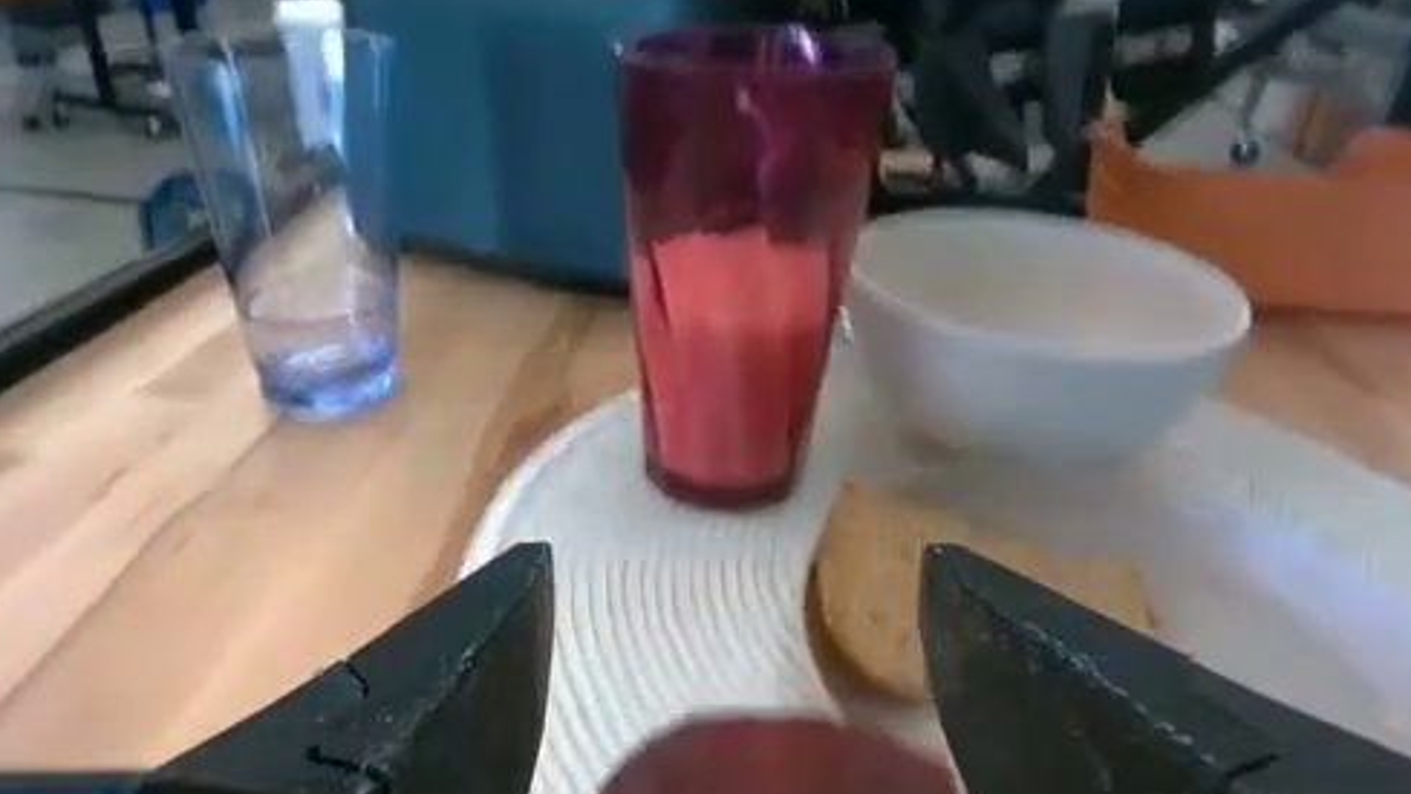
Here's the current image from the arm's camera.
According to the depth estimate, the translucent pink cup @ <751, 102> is 26.2 centimetres from the camera.
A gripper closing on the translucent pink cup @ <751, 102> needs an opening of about 7.0 centimetres.
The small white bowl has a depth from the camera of 32.4 centimetres.
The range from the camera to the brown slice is 30.0 centimetres.
